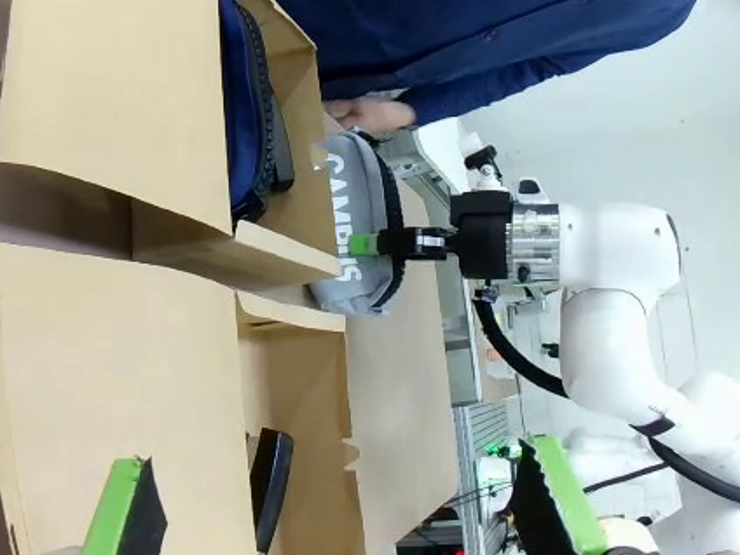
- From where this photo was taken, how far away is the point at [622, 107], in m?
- 3.24 m
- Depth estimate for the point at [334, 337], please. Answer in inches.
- 22 in
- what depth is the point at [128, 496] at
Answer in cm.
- 11 cm
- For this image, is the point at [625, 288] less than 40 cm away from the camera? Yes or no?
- No
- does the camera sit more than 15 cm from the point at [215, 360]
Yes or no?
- Yes
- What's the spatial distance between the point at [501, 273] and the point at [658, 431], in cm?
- 23 cm
